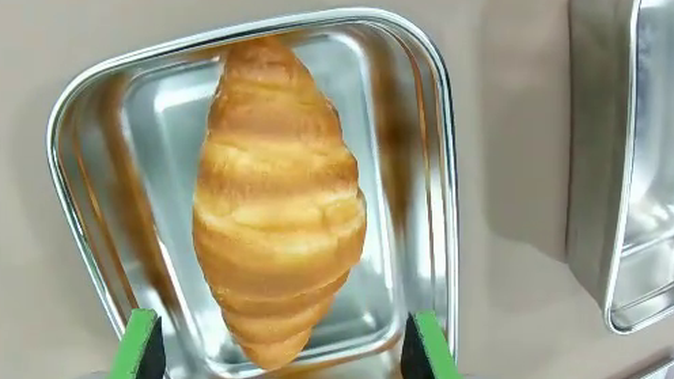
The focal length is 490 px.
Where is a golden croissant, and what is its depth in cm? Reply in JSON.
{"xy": [277, 212], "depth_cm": 16.8}
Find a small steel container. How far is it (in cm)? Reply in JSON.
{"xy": [67, 124], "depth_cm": 14.5}
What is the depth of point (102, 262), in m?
0.16
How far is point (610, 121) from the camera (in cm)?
17.4
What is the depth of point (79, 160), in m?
0.16
